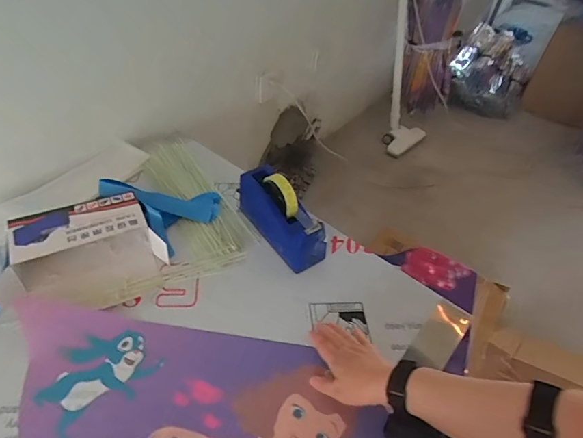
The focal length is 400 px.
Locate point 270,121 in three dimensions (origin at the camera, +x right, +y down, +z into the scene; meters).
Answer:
(-0.072, -0.328, 1.359)

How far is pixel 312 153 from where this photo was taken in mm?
1655

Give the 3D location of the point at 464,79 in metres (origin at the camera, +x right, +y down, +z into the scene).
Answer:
(0.784, -0.633, 1.859)

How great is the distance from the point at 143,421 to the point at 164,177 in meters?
0.489

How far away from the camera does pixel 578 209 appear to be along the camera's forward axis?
1567 millimetres

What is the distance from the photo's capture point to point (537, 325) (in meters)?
1.123

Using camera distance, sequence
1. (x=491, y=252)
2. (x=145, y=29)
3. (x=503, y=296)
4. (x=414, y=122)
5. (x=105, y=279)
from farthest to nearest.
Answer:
(x=414, y=122), (x=491, y=252), (x=503, y=296), (x=145, y=29), (x=105, y=279)

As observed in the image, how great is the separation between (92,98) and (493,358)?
4.070 feet

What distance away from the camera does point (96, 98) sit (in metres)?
0.991

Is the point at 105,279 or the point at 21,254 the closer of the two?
the point at 21,254

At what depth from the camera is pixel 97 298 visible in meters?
0.688

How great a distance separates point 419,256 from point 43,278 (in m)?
0.932

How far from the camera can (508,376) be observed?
1082mm

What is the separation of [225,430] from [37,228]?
439mm

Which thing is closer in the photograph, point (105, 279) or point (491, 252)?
point (105, 279)

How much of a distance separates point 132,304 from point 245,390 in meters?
0.237

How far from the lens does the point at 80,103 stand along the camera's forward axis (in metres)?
0.990

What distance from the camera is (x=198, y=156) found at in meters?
0.908

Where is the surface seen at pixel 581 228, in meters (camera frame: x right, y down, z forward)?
(1.100, 0.037, 1.561)

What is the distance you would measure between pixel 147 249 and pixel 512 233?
52.46 inches

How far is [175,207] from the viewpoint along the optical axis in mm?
786

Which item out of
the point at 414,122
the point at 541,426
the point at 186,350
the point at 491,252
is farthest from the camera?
the point at 414,122

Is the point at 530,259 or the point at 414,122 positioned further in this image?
the point at 414,122
